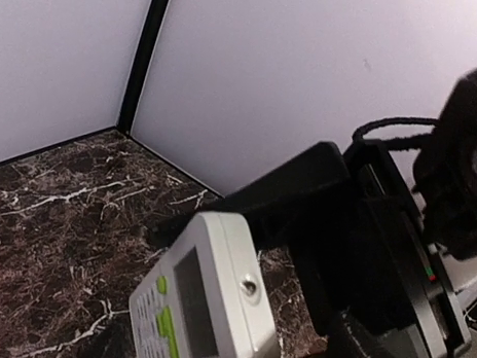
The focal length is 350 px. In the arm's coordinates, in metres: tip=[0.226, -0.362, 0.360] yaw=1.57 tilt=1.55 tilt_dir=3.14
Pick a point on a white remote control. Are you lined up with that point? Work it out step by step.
White remote control: at (203, 321)
Spot straight below the gripper: (233, 332)
Gap right in the picture ≈ -0.008 m
Gap up in the picture ≈ 0.007 m
Picture right, in the arm's axes = (cos(yaw), sin(yaw)) = (cos(1.57), sin(1.57)) = (0.001, 1.000)
Picture up, in the arm's axes = (-sin(yaw), cos(yaw)) = (-1.000, 0.001)
Move = gap right * picture right + gap up * picture up = -0.008 * (0.001, 1.000) + 0.007 * (-1.000, 0.001) = (-0.007, -0.008) m
Target = tip + move = (0.226, -0.362) + (-0.007, -0.008) = (0.219, -0.370) m
Length of the move = sqrt((-0.007)^2 + (-0.008)^2) = 0.011 m
Lined up (within 0.02 m)? 0.011 < 0.02, so yes
